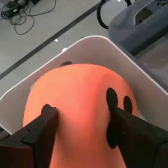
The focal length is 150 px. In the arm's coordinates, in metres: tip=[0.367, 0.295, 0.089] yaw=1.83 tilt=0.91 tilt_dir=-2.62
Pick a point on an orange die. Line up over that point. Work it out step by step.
Orange die: pixel (76, 107)
Where the gripper would land: (82, 111)
Gap right in the image: about -0.001 m
Gap up in the image: about -0.002 m
Image right, in the arm's axes = (cos(yaw), sin(yaw)) = (cos(1.83), sin(1.83)) = (-0.256, 0.967)
Image up, in the arm's axes = (-sin(yaw), cos(yaw)) = (-0.967, -0.256)
Move = gap right * image right + gap up * image up = -0.001 * (-0.256, 0.967) + (-0.002) * (-0.967, -0.256) = (0.002, 0.000) m
Goal = tip + move = (0.367, 0.295) + (0.002, 0.000) = (0.369, 0.295) m
Distance to move = sqrt(0.002^2 + 0.000^2) = 0.002 m
Lined up before the move (within 0.02 m)? 0.002 < 0.02, so yes
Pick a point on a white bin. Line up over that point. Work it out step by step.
White bin: pixel (11, 100)
Where the gripper would land: (82, 111)
Gap right in the image: about -0.078 m
Gap up in the image: about 0.026 m
Image right, in the arm's axes = (cos(yaw), sin(yaw)) = (cos(1.83), sin(1.83)) = (-0.256, 0.967)
Image up, in the arm's axes = (-sin(yaw), cos(yaw)) = (-0.967, -0.256)
Move = gap right * image right + gap up * image up = -0.078 * (-0.256, 0.967) + 0.026 * (-0.967, -0.256) = (-0.005, -0.082) m
Goal = tip + move = (0.367, 0.295) + (-0.005, -0.082) = (0.362, 0.213) m
Distance to move = sqrt((-0.005)^2 + (-0.082)^2) = 0.082 m
Lined up before the move (within 0.02 m)? 0.082 >= 0.02, so no
